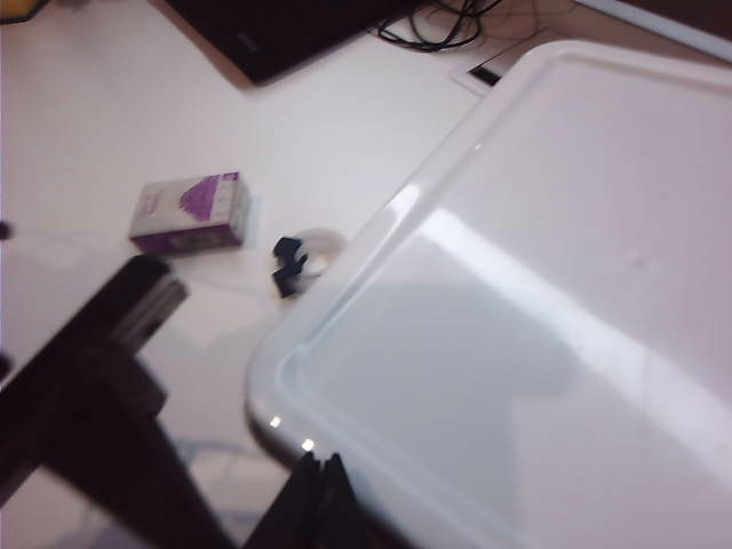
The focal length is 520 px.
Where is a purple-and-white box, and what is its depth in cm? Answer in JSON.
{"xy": [195, 214], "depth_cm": 36.4}
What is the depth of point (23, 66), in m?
0.63
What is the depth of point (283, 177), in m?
0.41
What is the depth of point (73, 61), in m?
0.61
